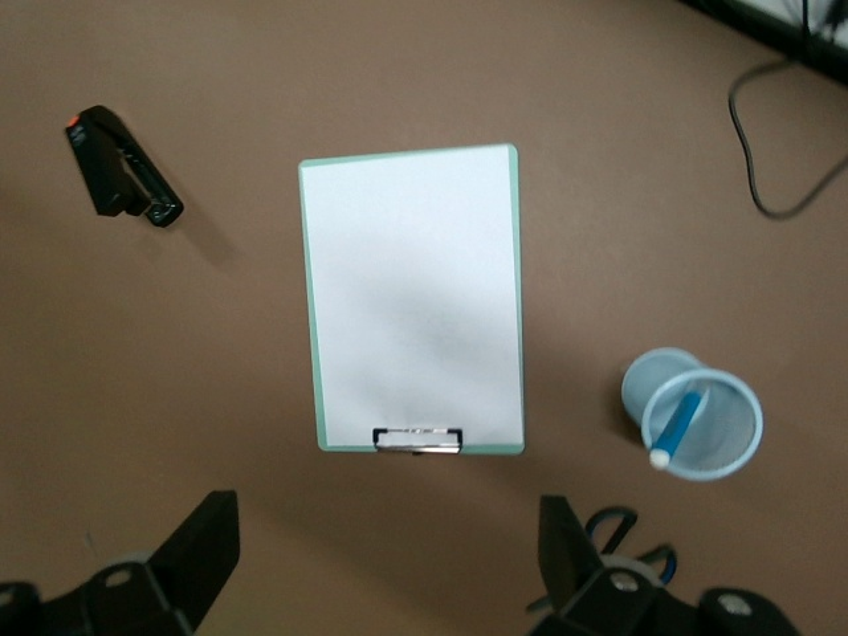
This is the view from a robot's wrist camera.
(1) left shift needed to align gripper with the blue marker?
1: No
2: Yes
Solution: 1
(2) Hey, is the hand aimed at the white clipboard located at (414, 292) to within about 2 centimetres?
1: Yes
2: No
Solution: 2
